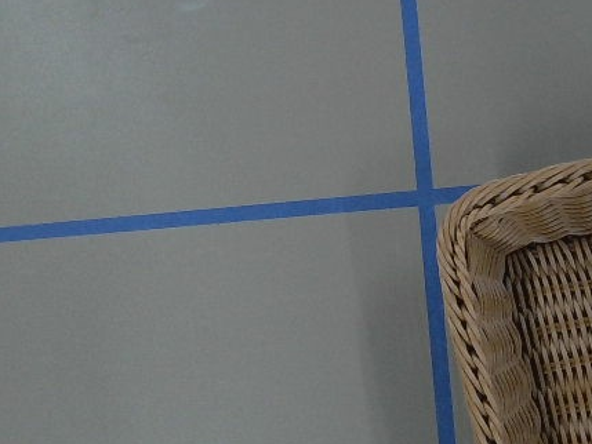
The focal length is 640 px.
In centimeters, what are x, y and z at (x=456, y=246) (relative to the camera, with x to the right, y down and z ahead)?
(8.1, 1.2, 32.0)

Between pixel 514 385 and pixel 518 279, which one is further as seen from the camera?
pixel 518 279

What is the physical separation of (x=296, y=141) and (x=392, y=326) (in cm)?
13.2

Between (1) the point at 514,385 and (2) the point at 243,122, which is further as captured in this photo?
(2) the point at 243,122

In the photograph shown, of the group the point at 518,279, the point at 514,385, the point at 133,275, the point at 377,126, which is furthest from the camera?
the point at 133,275

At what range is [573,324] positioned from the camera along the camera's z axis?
0.351 m

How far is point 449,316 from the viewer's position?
319 millimetres

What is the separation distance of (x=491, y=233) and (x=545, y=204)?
3.2 cm

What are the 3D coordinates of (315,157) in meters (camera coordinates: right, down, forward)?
(0.012, -0.041, 0.410)

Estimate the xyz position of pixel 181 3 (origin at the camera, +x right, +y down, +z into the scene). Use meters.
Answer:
(-0.077, -0.149, 0.441)

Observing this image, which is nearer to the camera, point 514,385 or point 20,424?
point 514,385

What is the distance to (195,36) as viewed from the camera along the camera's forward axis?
1.431 ft

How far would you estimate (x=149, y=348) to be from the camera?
42.4cm

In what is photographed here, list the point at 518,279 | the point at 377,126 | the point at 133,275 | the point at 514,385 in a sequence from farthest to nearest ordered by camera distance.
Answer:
the point at 133,275 > the point at 377,126 > the point at 518,279 > the point at 514,385

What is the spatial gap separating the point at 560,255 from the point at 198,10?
0.930 ft

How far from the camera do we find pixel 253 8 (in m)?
0.429

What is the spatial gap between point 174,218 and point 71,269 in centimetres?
7.9

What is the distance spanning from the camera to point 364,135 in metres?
0.404

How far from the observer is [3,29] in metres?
0.470

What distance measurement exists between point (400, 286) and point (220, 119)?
6.33 inches

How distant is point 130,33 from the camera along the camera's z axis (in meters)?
0.447

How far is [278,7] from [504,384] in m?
0.275

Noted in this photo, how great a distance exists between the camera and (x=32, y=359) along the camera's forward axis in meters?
0.442
